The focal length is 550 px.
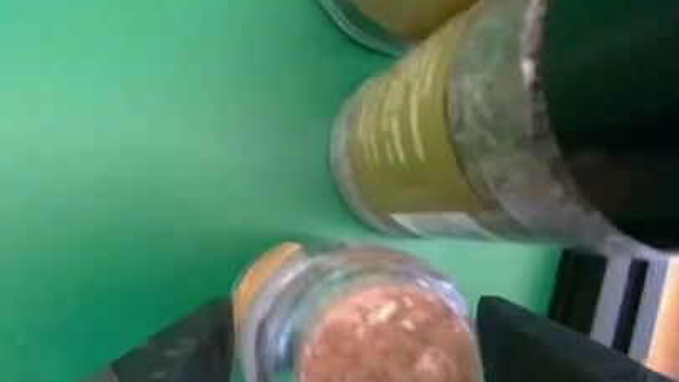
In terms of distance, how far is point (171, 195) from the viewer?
0.134 meters

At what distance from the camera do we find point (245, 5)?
142mm

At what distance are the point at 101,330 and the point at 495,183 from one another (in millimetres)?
99

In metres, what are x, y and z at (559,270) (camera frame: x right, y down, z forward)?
(0.065, 0.024, 0.163)

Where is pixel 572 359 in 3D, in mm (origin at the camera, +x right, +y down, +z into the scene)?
(33, 24, 77)

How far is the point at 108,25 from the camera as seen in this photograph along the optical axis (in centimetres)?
13.2

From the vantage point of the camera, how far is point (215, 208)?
0.447 ft

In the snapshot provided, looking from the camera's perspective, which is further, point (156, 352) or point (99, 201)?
point (99, 201)

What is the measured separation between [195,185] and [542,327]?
8.6 cm

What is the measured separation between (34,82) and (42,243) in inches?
1.50

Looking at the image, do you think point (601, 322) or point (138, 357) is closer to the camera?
point (138, 357)

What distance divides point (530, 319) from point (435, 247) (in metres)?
0.059

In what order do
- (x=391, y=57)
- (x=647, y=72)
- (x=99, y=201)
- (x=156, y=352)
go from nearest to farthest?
1. (x=647, y=72)
2. (x=156, y=352)
3. (x=99, y=201)
4. (x=391, y=57)

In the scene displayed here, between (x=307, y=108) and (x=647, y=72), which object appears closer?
(x=647, y=72)

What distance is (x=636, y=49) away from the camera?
0.054 meters

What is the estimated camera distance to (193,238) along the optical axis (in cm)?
13.4

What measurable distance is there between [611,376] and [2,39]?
140 millimetres

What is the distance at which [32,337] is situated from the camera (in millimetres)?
122

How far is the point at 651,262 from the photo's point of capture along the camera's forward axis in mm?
156

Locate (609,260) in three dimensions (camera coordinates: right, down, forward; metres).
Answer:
(0.074, 0.019, 0.152)

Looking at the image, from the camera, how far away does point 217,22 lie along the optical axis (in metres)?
0.140

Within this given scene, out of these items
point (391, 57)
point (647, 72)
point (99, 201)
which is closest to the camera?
point (647, 72)

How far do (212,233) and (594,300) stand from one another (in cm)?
10.5
